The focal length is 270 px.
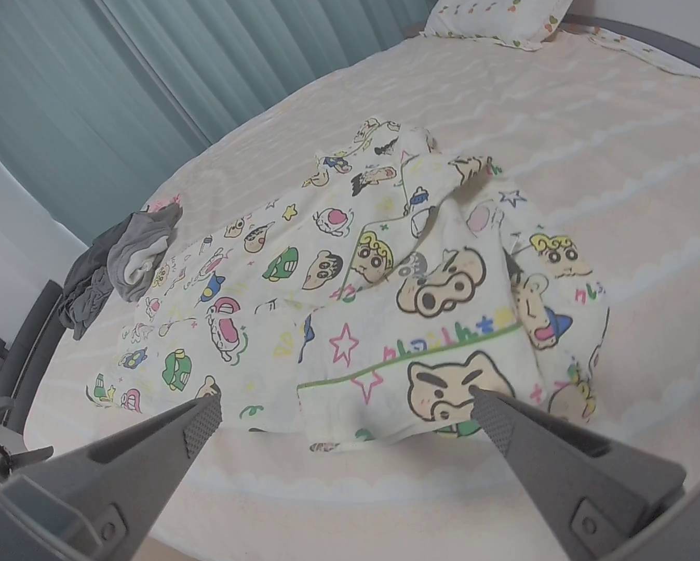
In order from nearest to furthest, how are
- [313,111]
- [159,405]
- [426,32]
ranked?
[159,405] < [313,111] < [426,32]

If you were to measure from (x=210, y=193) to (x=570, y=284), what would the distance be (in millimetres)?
739

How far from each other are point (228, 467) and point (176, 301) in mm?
273

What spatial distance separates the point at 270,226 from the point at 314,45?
142.5 cm

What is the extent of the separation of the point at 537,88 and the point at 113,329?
874mm

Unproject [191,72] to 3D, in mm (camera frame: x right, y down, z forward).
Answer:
(-880, -1154, 1107)

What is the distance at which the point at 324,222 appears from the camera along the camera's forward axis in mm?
312

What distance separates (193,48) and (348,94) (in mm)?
1172

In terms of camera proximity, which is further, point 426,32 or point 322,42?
point 322,42

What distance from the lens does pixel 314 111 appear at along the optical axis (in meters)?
0.696

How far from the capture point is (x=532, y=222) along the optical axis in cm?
19.1

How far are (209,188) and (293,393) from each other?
0.683m

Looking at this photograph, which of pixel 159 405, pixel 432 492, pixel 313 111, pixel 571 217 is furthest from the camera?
pixel 313 111

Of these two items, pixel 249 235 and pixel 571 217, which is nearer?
pixel 571 217

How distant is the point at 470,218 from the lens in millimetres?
226

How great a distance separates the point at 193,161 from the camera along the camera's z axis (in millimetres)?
1180

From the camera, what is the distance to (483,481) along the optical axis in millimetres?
117

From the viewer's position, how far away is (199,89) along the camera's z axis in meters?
1.191

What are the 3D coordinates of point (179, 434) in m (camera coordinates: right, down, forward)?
(-0.048, 0.045, 0.063)

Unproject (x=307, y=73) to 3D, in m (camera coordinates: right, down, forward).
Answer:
(-0.229, -1.149, 1.244)

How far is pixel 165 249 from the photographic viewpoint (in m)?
0.534

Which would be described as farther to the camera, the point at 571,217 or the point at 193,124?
the point at 193,124

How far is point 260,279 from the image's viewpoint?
29.8cm
